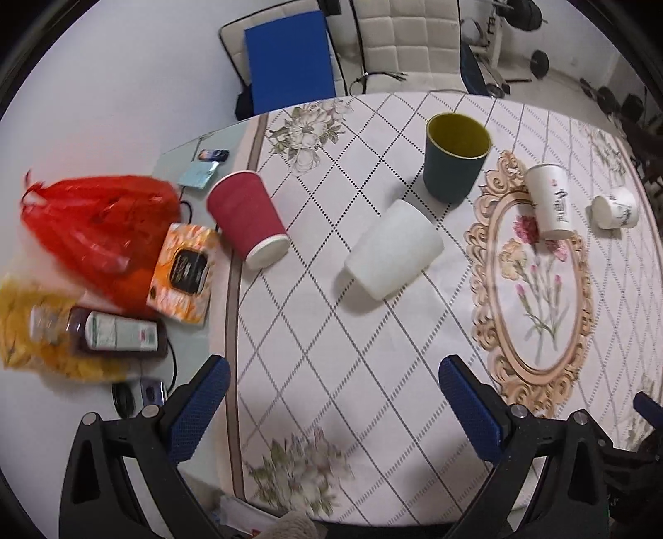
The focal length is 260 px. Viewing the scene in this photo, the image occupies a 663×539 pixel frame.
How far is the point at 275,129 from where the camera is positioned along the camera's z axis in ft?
1.308

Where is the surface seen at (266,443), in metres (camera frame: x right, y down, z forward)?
(-0.091, 0.218, 0.282)

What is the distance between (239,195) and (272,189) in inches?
3.50

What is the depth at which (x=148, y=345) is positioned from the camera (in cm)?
30.4

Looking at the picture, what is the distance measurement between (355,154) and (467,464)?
0.455m

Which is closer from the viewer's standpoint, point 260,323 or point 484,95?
point 260,323

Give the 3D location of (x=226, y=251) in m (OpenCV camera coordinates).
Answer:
(-0.160, -0.043, 0.350)

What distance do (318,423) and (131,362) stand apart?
350 millimetres

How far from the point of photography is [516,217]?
0.894 ft

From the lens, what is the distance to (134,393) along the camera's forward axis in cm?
34.7

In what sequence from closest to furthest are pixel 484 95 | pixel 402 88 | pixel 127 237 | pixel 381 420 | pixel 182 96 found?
pixel 381 420
pixel 127 237
pixel 182 96
pixel 402 88
pixel 484 95

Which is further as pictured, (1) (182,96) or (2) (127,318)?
(1) (182,96)

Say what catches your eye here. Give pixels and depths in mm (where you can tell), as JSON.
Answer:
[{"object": "red plastic bag", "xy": [95, 224]}, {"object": "yellow bag", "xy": [14, 323]}, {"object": "plain white cup", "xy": [394, 249], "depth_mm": 241}, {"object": "red paper cup", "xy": [248, 219], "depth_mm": 284}, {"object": "orange packet", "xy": [184, 272], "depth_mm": 304}, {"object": "dark bottle", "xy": [116, 336]}]

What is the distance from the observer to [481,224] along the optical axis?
0.284 meters

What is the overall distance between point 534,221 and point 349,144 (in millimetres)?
296

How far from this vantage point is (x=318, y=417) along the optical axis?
278 mm

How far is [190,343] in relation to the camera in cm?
34.2

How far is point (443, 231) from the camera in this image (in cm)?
29.3
